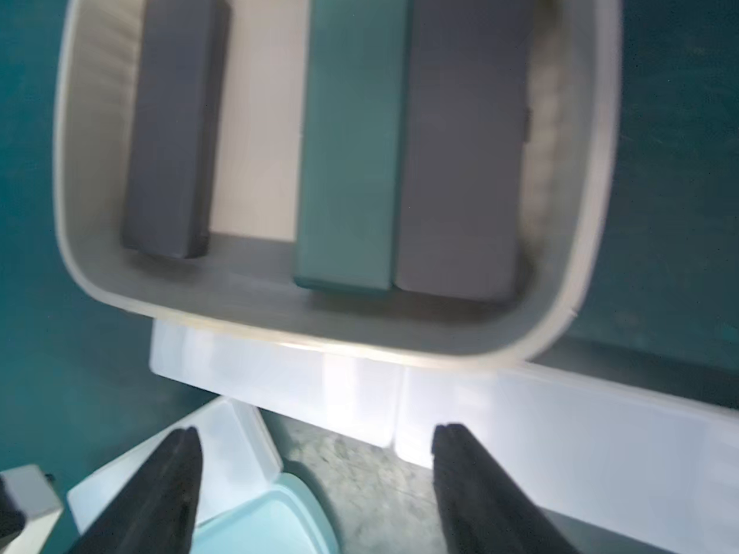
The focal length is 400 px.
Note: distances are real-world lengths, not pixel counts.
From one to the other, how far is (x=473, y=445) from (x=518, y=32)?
8.67 inches

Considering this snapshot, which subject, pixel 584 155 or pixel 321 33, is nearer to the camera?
pixel 584 155

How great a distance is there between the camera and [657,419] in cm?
24.2

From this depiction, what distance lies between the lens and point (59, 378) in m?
0.346

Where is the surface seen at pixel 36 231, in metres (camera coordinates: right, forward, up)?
(-0.330, 0.342, 0.041)

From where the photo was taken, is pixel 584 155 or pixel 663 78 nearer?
pixel 584 155

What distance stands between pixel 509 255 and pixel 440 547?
18.9cm

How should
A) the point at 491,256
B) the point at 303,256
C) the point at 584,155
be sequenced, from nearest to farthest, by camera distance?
the point at 584,155
the point at 491,256
the point at 303,256

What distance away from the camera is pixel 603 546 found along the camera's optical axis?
27.1cm

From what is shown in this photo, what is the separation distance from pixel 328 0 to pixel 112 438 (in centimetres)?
38.2

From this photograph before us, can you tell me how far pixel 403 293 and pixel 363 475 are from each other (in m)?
0.132

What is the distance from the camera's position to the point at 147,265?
29.3 centimetres

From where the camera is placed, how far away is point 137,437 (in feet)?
1.095

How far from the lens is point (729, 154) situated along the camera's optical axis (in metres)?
0.243

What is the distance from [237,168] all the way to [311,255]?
0.098m

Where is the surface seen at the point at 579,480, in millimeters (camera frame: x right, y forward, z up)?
(111, 251, -102)

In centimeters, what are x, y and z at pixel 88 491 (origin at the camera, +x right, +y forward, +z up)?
(-24.6, 32.7, -17.4)

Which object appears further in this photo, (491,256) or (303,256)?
(303,256)

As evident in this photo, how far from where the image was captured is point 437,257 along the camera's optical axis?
246 millimetres

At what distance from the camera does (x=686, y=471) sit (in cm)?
24.1

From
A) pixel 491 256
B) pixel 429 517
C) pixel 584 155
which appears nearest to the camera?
pixel 584 155

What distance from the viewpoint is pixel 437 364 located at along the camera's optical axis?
22.3 cm

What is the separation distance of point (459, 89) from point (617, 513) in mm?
233
